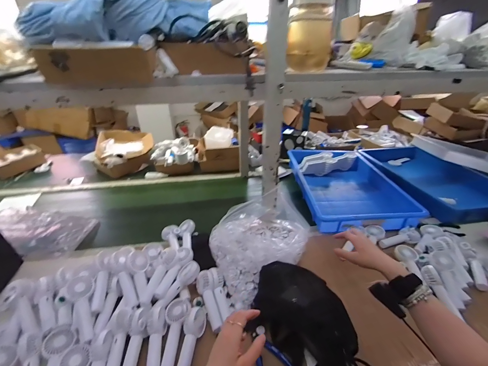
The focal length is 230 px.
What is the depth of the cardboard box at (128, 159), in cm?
122.8
